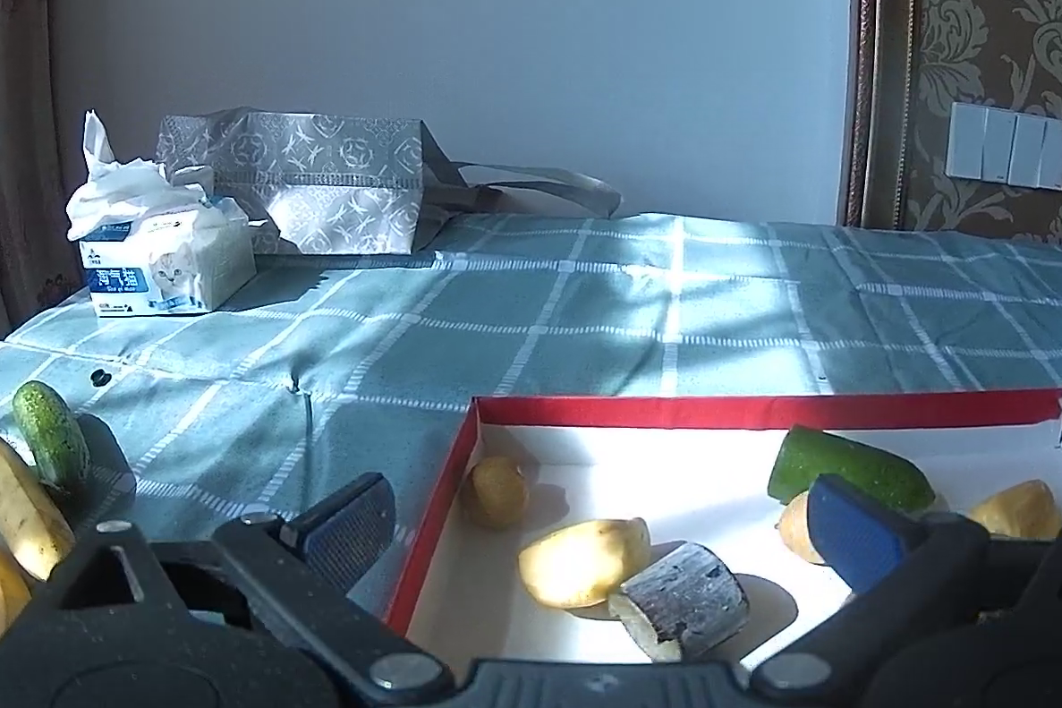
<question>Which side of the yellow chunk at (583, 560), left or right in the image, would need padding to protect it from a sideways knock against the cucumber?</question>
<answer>Left.</answer>
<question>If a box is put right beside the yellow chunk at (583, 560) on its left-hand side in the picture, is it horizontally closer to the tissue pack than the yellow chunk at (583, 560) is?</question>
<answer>Yes.</answer>
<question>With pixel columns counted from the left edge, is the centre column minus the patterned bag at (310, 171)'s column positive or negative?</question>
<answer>Positive.</answer>
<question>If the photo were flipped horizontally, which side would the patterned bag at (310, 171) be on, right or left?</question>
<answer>Right.</answer>
